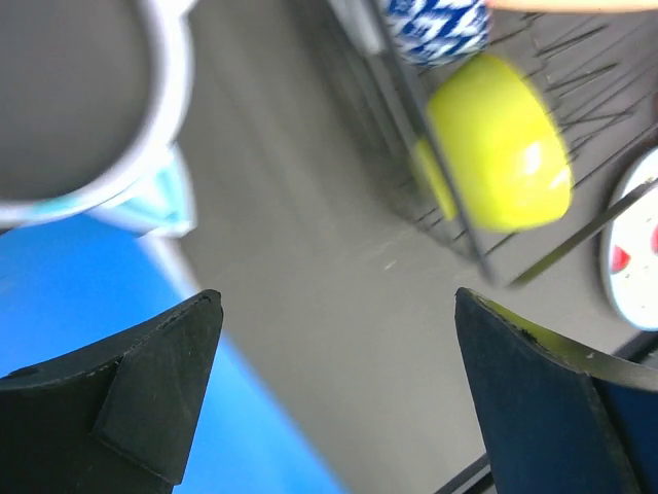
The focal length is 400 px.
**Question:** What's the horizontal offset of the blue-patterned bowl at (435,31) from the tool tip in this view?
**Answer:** Right: 4.7 cm.

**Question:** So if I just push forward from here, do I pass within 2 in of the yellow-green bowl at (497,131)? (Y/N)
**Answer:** N.

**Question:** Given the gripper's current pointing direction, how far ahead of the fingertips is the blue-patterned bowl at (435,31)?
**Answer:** 12.4 cm.

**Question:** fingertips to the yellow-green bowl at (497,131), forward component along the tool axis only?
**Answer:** 9.1 cm.

